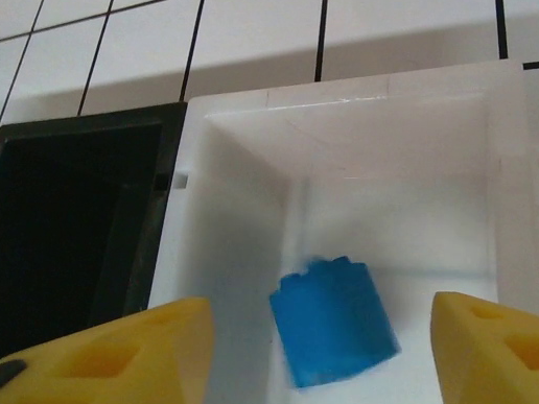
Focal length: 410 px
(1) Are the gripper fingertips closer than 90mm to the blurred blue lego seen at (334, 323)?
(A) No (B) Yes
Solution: B
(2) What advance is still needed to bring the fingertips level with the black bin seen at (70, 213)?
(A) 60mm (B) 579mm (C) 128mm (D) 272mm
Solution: C
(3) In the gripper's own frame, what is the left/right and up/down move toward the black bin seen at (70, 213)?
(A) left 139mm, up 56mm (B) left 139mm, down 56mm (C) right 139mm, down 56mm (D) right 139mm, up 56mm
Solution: B
